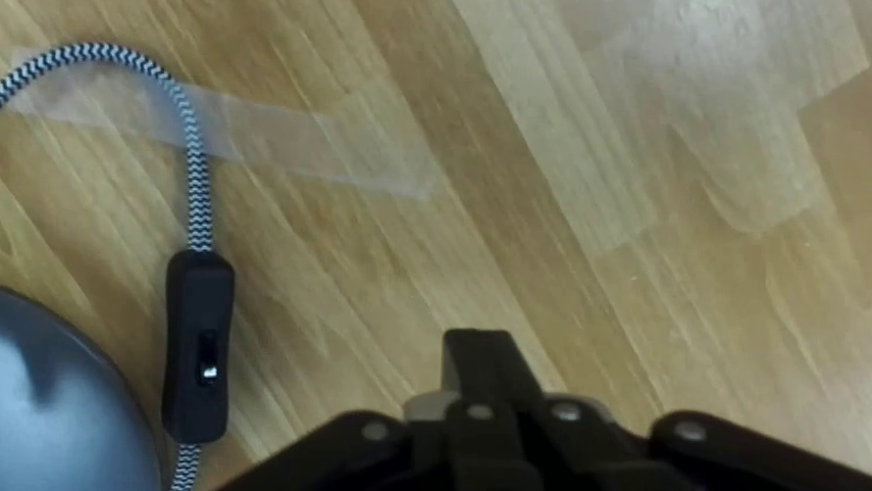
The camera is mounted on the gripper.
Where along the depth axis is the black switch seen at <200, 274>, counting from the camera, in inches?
8.6

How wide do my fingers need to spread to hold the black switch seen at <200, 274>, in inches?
0.7

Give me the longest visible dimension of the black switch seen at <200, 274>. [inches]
2.4

